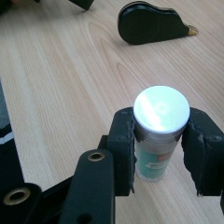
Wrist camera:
How far is the white round cap seen at (161,108) from where the picture was taken?
Looks like 9 cm.
How about the white round cap seen at (161,108), does it exceed 4 cm across? Yes or no?
no
